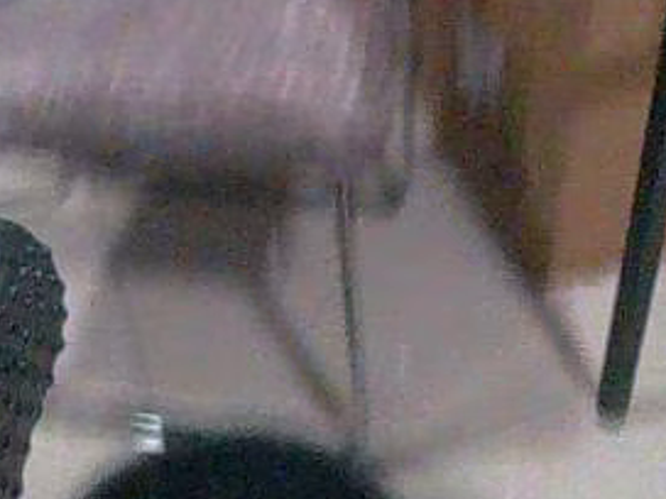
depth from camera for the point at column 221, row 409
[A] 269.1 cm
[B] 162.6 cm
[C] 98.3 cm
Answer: [C] 98.3 cm
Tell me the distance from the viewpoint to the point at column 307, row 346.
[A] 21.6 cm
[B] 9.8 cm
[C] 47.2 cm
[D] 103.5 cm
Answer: [D] 103.5 cm
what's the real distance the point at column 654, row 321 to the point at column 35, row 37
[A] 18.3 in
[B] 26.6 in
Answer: [B] 26.6 in
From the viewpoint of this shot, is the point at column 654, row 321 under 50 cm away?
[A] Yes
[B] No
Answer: [B] No
